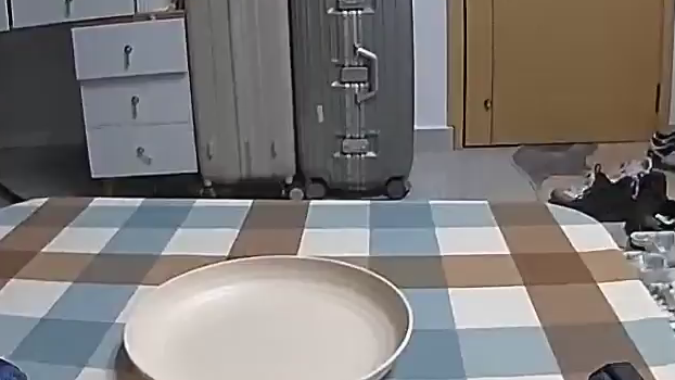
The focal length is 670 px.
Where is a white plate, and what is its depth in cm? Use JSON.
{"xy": [247, 333], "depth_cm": 51.9}
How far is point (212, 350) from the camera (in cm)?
49.9
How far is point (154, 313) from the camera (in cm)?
52.1
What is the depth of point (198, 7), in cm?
201.8
